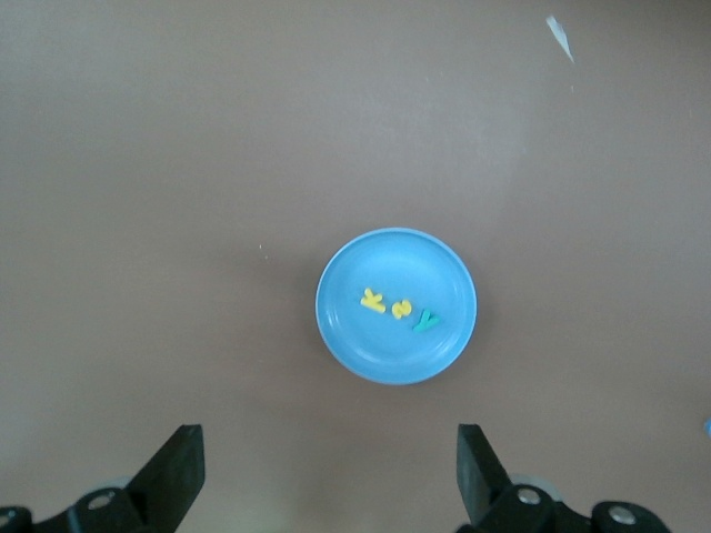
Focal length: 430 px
Q1. how far away is the spot at (343,396) from the spot at (121,179)
Measure in centimeters.
A1. 41.2 centimetres.

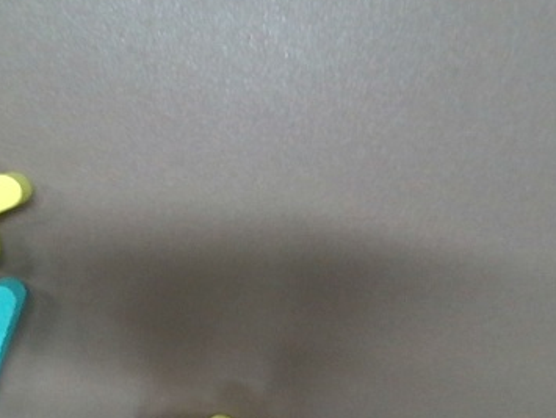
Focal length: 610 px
Q2. how far away is the spot at (340,8) from the spot at (252,41)
Measure in centimeters.
A2. 2.2 centimetres.

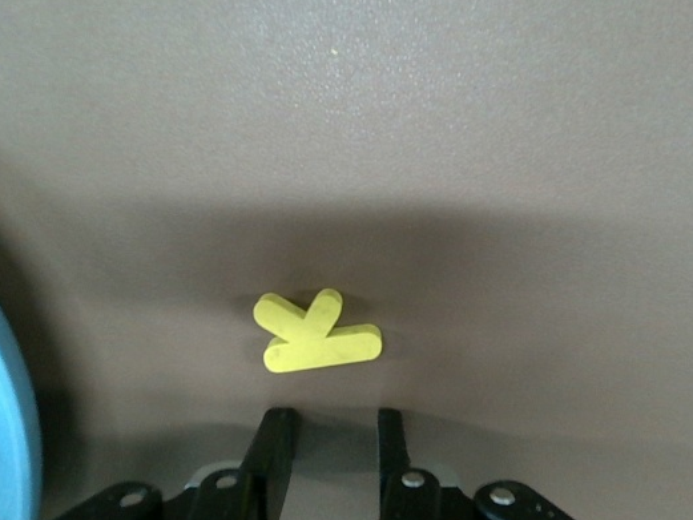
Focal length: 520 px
Q3. how far away is the spot at (198,59) from the spot at (397,391)
Measure in centimeters.
A3. 11.0 centimetres.

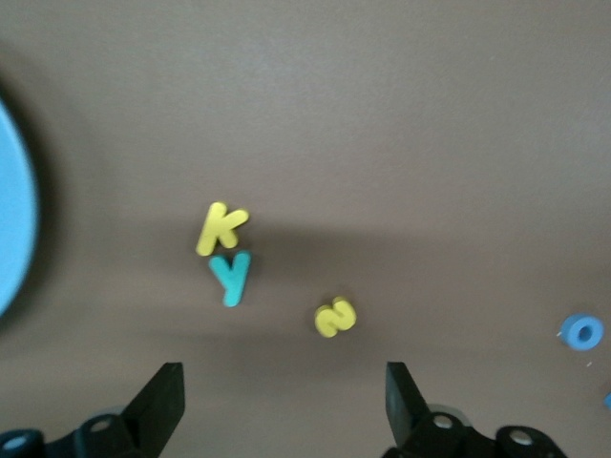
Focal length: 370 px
Q4. how far away is the spot at (199,272) from the spot at (29,38)
Measure in centimeters.
A4. 15.5 centimetres.

